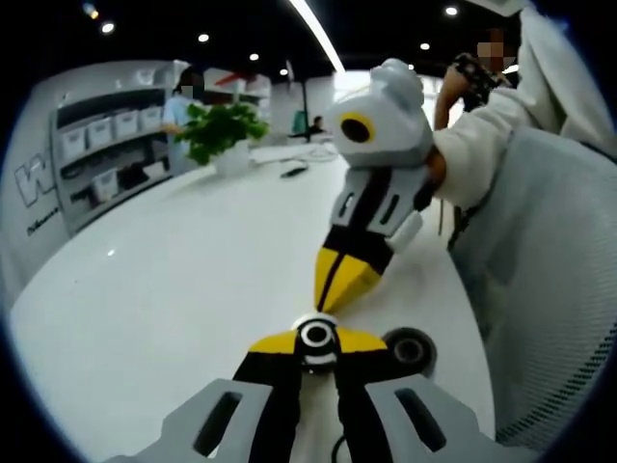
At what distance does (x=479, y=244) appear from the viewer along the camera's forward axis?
0.179 meters

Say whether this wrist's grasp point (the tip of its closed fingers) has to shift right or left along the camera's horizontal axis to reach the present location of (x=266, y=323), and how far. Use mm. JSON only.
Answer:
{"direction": "left", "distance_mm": 41}

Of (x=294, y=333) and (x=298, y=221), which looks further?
(x=298, y=221)

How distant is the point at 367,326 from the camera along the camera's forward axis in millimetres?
144

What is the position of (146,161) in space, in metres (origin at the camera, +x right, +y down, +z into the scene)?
(-2.157, -0.958, 1.851)

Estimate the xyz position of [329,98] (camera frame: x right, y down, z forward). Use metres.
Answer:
(0.386, -3.423, 4.294)

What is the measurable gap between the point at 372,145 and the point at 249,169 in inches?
29.12

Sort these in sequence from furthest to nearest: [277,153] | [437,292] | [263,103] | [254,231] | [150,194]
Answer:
[263,103], [277,153], [150,194], [254,231], [437,292]

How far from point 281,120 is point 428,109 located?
12.028 ft

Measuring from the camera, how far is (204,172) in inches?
36.23

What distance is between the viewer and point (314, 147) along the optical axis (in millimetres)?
1306

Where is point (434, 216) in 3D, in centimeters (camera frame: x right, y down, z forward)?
(20.3, -3.3, 30.2)

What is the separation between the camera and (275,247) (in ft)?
0.820

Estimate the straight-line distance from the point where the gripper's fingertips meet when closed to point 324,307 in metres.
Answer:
0.028

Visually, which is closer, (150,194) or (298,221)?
(298,221)

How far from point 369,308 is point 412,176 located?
0.111m

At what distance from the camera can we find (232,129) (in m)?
0.582

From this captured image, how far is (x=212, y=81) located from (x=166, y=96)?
5.230 ft

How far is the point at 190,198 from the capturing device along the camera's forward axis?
504 mm

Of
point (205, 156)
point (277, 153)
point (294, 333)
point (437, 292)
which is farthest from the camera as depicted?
point (277, 153)

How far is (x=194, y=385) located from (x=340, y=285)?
0.130 metres

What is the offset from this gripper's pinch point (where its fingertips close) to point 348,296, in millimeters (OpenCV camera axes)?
(21, -16, 23)

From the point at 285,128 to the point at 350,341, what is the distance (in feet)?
17.239

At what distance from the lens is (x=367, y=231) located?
0.144m

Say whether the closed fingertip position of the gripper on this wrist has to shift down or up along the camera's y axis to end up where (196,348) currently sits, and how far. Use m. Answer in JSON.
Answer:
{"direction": "down", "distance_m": 0.031}

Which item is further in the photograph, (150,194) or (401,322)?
(150,194)

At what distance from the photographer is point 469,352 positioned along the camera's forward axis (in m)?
0.103
